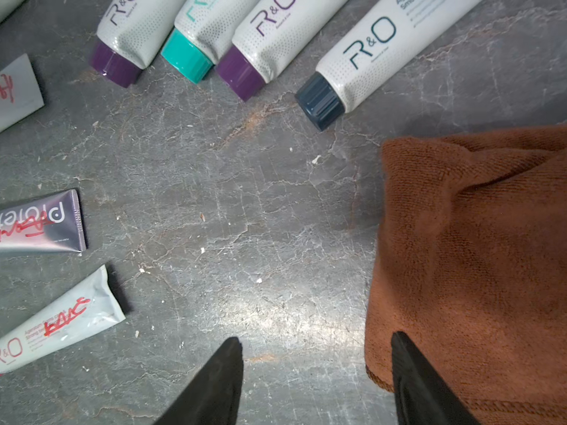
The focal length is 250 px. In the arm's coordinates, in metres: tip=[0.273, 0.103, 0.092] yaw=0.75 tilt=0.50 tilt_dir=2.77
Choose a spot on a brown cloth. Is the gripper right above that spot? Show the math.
Brown cloth: pixel (524, 280)
Where the gripper would land: (343, 293)
Offset right in the picture ≈ 0.096 m
Offset up in the picture ≈ 0.023 m
Picture right, in the arm's axes = (cos(yaw), sin(yaw)) = (cos(0.75), sin(0.75)) = (0.732, 0.682)
Picture up, in the arm's axes = (-sin(yaw), cos(yaw)) = (-0.682, 0.732)
Move = offset right * picture right + offset up * picture up = 0.096 * (0.732, 0.682) + 0.023 * (-0.682, 0.732) = (0.055, 0.082) m
New position = tip + move = (0.273, 0.103) + (0.055, 0.082) = (0.328, 0.185) m
Distance to move = sqrt(0.055^2 + 0.082^2) = 0.099 m
Lined up (within 0.02 m)? 0.099 >= 0.02, so no
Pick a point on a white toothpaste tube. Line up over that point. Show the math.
White toothpaste tube: pixel (206, 22)
Where the gripper would land: (343, 293)
Offset right in the picture ≈ -0.087 m
Offset up in the picture ≈ 0.169 m
Picture right, in the arm's axes = (cos(yaw), sin(yaw)) = (cos(0.75), sin(0.75)) = (0.732, 0.682)
Picture up, in the arm's axes = (-sin(yaw), cos(yaw)) = (-0.682, 0.732)
Move = offset right * picture right + offset up * picture up = -0.087 * (0.732, 0.682) + 0.169 * (-0.682, 0.732) = (-0.179, 0.064) m
New position = tip + move = (0.273, 0.103) + (-0.179, 0.064) = (0.094, 0.167) m
Distance to move = sqrt((-0.179)^2 + 0.064^2) = 0.190 m
Lined up before the move (within 0.02 m)? 0.190 >= 0.02, so no
